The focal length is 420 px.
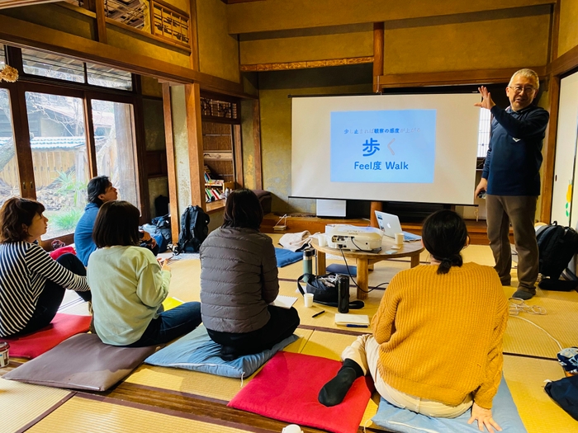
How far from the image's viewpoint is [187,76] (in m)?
4.50

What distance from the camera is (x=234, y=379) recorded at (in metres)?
2.08

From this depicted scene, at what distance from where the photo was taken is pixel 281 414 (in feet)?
5.81

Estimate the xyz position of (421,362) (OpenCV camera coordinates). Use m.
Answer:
(0.48, 0.53, 1.54)

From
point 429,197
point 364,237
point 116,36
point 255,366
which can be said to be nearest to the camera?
point 255,366

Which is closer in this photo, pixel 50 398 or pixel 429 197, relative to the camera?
pixel 50 398

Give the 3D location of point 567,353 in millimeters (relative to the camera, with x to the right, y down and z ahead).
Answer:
(1395, 686, 2109)

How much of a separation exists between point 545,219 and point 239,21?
4285mm

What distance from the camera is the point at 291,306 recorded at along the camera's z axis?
2971 mm

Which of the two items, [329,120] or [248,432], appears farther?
[329,120]

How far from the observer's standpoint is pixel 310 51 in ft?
17.1

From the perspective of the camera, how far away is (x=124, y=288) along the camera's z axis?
7.02 feet

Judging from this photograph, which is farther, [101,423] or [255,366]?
[255,366]

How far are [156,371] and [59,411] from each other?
0.46 metres

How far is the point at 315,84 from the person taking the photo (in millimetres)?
5844

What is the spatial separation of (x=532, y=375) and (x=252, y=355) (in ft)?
4.59

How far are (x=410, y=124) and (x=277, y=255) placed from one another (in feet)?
6.60

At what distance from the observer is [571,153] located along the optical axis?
12.8 feet

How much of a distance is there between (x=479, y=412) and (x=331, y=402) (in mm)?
578

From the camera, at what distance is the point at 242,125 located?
6.28 m

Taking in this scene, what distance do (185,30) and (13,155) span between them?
2114 millimetres

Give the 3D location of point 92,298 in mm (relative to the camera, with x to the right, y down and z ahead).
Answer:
(-1040, 438, 2234)

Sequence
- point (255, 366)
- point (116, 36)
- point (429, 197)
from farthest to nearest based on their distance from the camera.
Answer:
point (429, 197)
point (116, 36)
point (255, 366)
